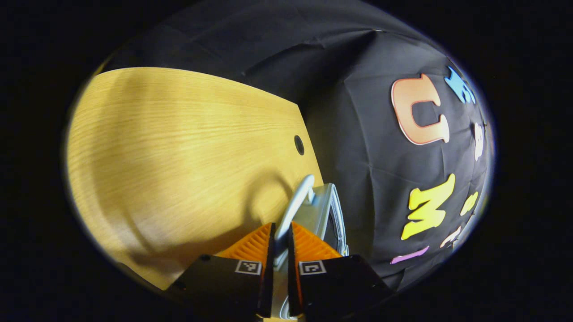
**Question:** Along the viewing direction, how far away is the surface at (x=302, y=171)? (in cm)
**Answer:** 30.6

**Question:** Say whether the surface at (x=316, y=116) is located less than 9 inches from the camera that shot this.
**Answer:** no

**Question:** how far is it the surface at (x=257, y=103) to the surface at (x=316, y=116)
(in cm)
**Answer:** 24.9

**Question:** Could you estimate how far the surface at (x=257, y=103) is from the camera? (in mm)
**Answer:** 205

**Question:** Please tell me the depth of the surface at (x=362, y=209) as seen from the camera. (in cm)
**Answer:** 43.6

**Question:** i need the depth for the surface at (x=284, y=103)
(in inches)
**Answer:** 12.4

